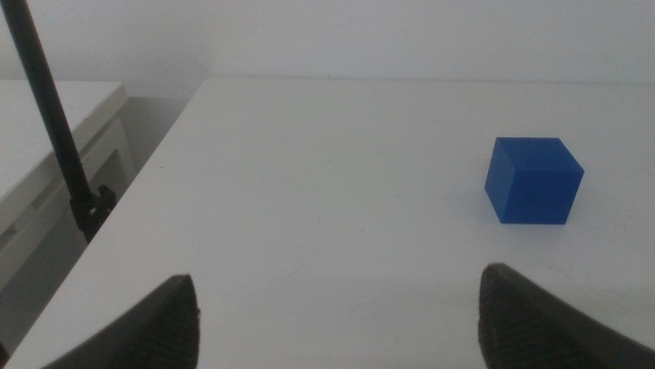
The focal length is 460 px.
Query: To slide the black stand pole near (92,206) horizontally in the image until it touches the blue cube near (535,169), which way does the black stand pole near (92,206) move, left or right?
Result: right
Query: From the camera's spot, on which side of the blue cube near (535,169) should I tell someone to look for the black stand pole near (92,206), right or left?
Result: left
